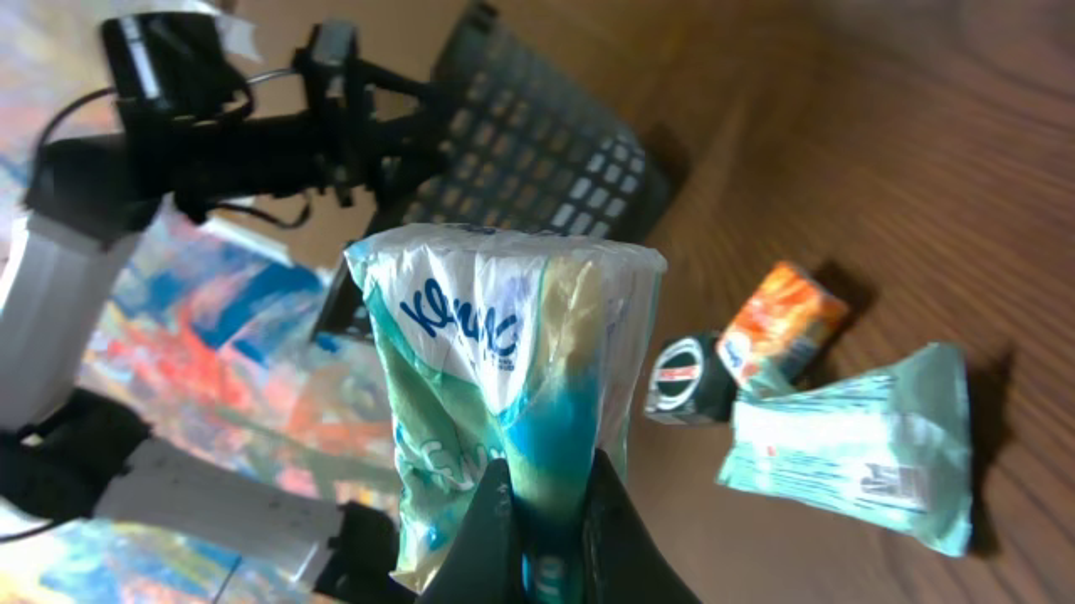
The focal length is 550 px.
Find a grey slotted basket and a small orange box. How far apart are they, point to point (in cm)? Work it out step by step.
Grey slotted basket: pixel (555, 173), depth ≈ 55.0 cm
Small orange box: pixel (790, 317), depth ≈ 31.3 cm
Offset across the image ≈ 18.7 cm
Depth offset = 55.0 - 31.3 = 23.7 cm
Distance = sqrt(offset across the image^2 + depth offset^2) = sqrt(18.7^2 + 23.7^2) = 30.2 cm
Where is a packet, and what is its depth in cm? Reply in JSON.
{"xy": [852, 447], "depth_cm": 24.0}
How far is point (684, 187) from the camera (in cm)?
57.8
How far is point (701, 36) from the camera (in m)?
0.738
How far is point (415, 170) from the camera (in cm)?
48.7
